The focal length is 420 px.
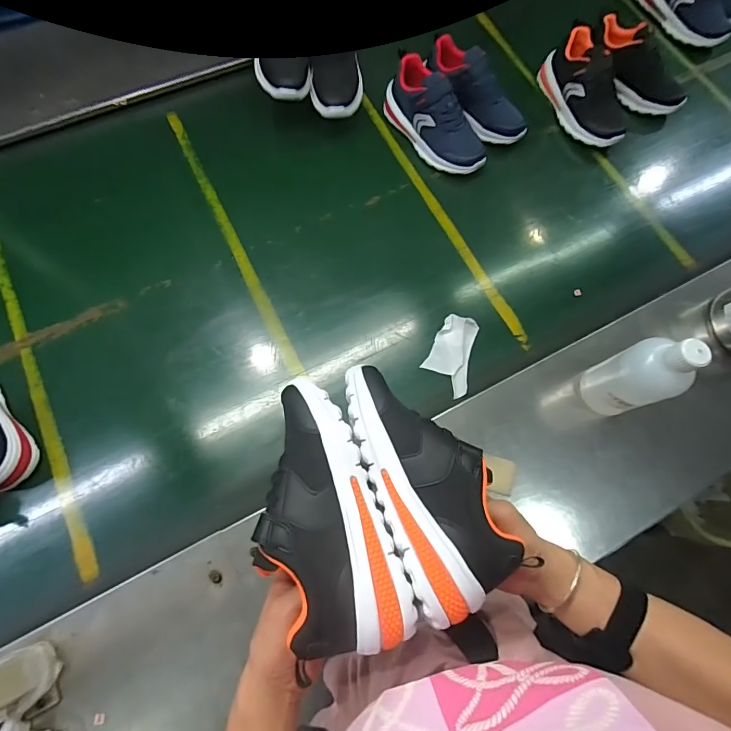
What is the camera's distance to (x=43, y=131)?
778 mm

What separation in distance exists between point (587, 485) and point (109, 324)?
30.23 inches

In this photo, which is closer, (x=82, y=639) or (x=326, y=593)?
(x=326, y=593)

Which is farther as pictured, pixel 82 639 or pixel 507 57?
pixel 507 57

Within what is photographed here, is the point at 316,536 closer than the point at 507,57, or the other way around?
the point at 316,536

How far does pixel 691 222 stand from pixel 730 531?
0.93 metres

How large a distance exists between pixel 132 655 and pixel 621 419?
0.74 metres

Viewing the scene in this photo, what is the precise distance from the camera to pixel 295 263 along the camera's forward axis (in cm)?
71.0

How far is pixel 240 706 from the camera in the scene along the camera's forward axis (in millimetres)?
325

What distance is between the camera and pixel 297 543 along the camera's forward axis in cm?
32.3

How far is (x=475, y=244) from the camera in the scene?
0.78m

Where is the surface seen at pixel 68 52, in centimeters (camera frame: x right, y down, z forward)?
(-56.3, -59.3, 79.0)

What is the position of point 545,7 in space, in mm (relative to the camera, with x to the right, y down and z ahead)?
(469, -934, 1087)

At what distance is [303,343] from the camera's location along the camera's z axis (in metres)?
0.66

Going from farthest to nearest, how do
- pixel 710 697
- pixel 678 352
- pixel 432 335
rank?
1. pixel 432 335
2. pixel 678 352
3. pixel 710 697

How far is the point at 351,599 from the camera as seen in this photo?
12.10 inches

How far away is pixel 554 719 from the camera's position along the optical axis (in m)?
0.24

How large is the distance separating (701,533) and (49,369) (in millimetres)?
1480

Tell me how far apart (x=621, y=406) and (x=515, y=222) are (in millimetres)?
414

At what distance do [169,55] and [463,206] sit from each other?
0.66 m

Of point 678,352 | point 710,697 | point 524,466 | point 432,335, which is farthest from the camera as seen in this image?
point 432,335

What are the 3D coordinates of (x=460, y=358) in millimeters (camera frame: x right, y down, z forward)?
(150, -11, 656)

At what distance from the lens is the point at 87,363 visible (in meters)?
0.64
